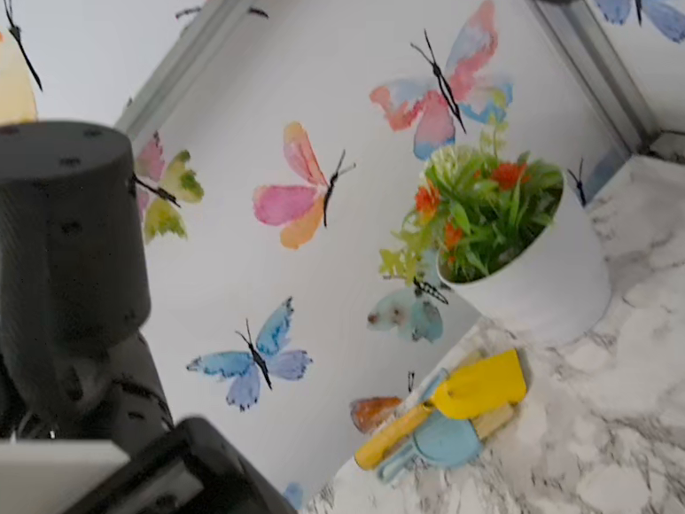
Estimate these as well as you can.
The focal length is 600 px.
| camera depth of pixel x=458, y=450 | 0.54 m |
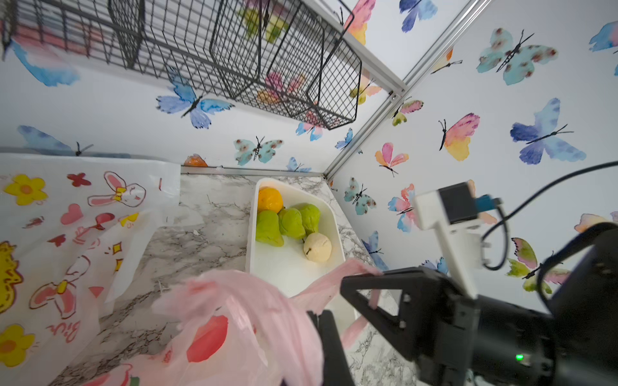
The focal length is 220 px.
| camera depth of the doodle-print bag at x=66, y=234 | 0.26 m |
